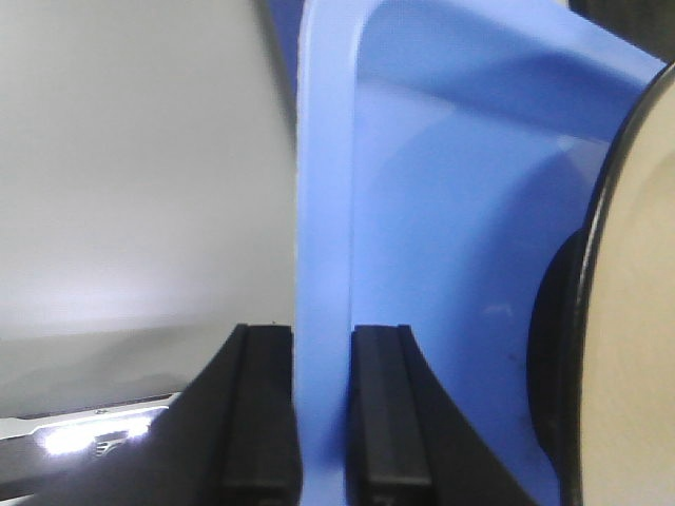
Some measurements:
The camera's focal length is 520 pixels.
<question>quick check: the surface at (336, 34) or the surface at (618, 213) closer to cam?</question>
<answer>The surface at (336, 34)</answer>
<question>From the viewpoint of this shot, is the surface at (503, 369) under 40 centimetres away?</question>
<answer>Yes</answer>
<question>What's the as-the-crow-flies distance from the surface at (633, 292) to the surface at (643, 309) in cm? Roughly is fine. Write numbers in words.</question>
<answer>One centimetre</answer>
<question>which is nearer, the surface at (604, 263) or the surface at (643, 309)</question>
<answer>The surface at (604, 263)</answer>
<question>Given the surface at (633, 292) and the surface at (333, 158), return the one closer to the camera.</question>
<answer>The surface at (333, 158)</answer>
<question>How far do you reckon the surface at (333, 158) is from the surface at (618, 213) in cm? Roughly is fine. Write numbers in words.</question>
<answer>Eight centimetres</answer>
